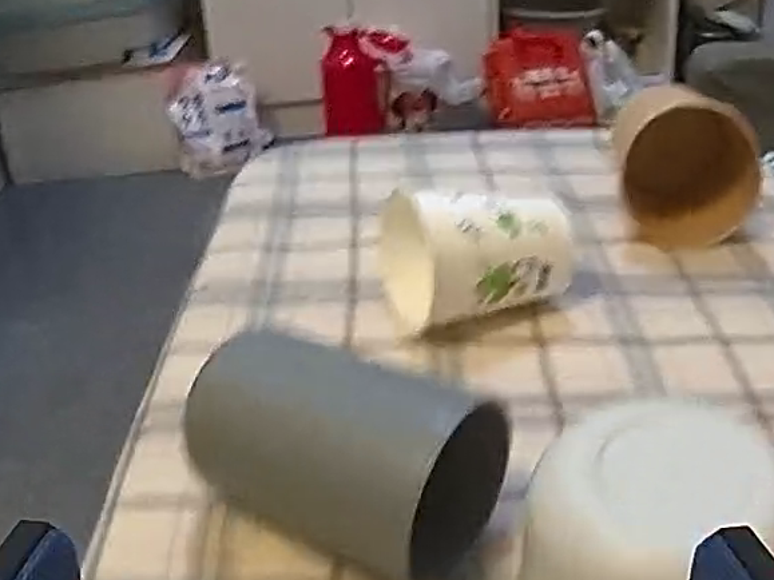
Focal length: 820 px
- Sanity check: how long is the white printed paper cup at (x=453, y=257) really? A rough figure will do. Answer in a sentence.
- Taking its longest dimension, the white printed paper cup at (x=453, y=257) measures about 4 in.
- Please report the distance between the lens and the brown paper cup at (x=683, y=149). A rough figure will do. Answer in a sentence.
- The camera is separated from the brown paper cup at (x=683, y=149) by 20 in.
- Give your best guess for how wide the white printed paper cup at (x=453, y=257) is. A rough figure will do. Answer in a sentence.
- The breadth of the white printed paper cup at (x=453, y=257) is about 2 in.
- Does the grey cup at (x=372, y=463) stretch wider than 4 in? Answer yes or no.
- no
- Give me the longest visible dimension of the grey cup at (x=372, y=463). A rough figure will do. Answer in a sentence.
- Tip to tip, the grey cup at (x=372, y=463) measures about 5 in.
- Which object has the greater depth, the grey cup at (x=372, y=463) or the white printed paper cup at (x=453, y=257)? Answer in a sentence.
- Looking at the grey cup at (x=372, y=463) and the white printed paper cup at (x=453, y=257), the one further back is the white printed paper cup.
